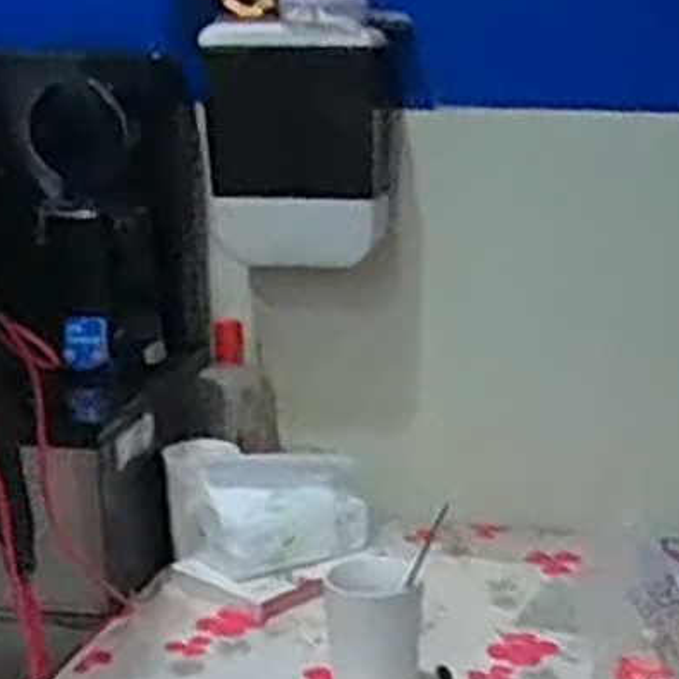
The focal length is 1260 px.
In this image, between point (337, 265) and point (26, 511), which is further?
point (337, 265)

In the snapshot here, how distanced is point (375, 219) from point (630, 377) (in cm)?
40.9

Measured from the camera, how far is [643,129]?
1305 millimetres

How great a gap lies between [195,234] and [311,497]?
31.7cm

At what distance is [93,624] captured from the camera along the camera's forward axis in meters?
1.134

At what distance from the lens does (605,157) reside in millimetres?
1364

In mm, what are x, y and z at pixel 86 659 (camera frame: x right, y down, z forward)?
(-219, 278, 1103)

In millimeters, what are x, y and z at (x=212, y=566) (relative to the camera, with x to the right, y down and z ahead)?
(-126, 226, 1256)

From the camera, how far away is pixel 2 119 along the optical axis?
1.278 m

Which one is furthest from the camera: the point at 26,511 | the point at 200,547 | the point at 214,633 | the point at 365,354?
the point at 365,354

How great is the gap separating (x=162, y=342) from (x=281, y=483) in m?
0.213

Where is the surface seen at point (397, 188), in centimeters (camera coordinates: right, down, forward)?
(6.0, -15.3, 129.7)

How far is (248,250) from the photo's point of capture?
1364 millimetres

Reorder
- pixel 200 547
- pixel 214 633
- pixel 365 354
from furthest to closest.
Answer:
pixel 365 354 → pixel 200 547 → pixel 214 633

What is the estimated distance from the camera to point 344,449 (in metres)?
1.490

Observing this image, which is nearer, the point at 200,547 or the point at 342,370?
the point at 200,547

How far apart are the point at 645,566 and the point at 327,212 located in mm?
533

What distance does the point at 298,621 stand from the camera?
45.93 inches

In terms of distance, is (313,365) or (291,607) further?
(313,365)

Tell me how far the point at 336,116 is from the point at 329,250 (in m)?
0.155

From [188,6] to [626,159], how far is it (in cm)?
47.9

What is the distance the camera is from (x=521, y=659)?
1095 mm

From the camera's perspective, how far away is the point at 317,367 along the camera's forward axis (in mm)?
1429
